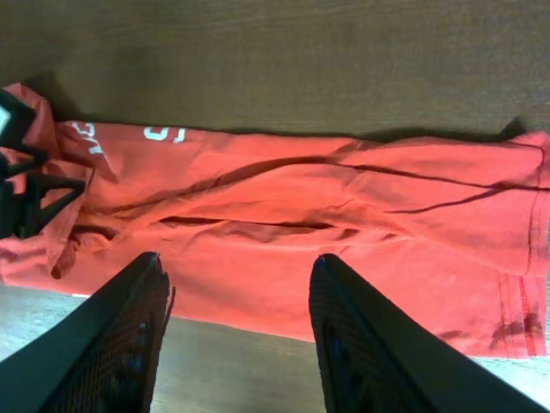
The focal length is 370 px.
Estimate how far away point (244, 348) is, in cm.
41.9
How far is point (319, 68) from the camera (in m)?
0.388
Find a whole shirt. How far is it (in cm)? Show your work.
Pixel: (332, 218)
Edge pixels: (256, 331), (275, 136)
Size in pixels = sqrt((275 - 256)**2 + (331 - 136)**2) = 196 px
Actual size ~ 21.3 cm
Depth = focal length * actual size / size in pixels = 370 * 21.3 / 196 = 40.2 cm
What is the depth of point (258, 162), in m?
0.404
